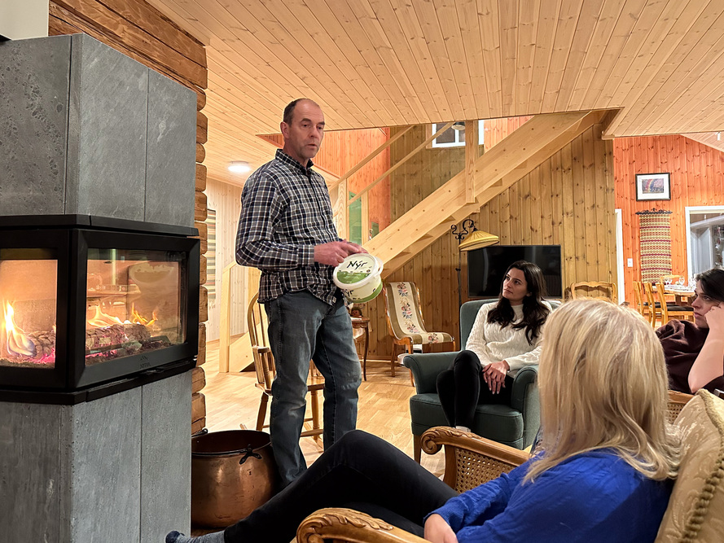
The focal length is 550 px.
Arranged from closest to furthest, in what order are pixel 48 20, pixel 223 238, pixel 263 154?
pixel 48 20
pixel 263 154
pixel 223 238

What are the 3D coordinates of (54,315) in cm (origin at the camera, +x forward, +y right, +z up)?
(148, -82, -12)

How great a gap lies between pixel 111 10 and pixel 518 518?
254cm

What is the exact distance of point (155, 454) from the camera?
1806 mm

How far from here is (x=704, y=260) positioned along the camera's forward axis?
9.98 meters

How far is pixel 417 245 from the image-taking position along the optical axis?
261 inches

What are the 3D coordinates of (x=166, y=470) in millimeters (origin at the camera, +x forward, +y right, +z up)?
(1863, -657, -667)

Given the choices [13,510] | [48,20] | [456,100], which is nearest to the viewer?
[13,510]

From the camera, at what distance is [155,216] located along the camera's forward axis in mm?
1830

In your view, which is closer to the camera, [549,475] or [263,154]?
[549,475]

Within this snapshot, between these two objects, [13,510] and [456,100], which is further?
[456,100]

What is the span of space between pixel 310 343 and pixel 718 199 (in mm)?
9900

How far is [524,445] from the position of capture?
2.65 m

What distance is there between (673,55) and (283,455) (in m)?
3.33

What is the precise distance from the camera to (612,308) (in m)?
0.98

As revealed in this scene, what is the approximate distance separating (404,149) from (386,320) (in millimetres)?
2382

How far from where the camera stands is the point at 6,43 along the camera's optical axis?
5.06 ft

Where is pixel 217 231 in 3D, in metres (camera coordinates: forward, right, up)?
(8.41, -2.20, 0.61)

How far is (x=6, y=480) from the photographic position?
58.8 inches

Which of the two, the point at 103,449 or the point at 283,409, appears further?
the point at 283,409

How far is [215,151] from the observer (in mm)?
5999

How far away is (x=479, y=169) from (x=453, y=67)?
222 cm

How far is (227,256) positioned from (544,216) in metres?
4.83
